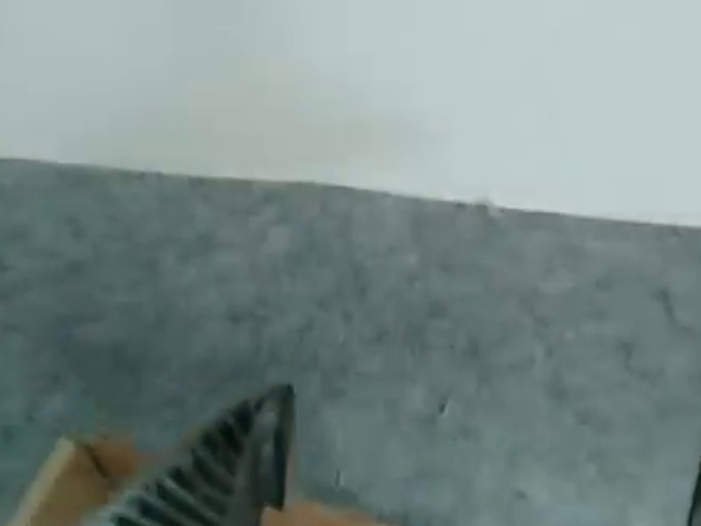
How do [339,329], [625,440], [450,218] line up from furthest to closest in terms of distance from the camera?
[450,218] → [339,329] → [625,440]

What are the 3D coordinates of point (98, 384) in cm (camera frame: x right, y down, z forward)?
(-9.4, 4.5, 28.1)

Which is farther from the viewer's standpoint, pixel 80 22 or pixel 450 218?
pixel 450 218

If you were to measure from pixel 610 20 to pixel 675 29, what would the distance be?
2.0cm

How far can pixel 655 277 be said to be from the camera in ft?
0.98

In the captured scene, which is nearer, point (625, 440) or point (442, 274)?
point (625, 440)

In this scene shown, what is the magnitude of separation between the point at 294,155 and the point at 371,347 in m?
0.09

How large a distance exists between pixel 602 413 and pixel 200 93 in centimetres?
19.3

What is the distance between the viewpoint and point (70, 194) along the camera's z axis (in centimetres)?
33.3

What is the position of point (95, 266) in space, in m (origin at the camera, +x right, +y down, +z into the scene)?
(-0.105, 0.001, 0.311)

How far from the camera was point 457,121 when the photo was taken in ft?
0.93

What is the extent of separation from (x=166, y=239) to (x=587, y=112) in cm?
17.5

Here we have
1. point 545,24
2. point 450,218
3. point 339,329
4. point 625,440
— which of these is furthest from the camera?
point 450,218

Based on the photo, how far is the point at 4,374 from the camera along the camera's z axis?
11.24 inches

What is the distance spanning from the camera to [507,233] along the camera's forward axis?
0.31m

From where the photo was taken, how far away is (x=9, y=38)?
0.940 ft

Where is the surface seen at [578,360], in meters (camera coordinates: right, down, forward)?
(0.086, 0.037, 0.279)

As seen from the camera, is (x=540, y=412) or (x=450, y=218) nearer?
(x=540, y=412)

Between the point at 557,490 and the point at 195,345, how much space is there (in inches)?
5.59

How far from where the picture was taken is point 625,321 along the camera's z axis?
288 millimetres

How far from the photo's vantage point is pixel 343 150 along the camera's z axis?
306mm

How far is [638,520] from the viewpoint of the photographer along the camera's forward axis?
24.7cm

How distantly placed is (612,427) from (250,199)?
0.567 feet
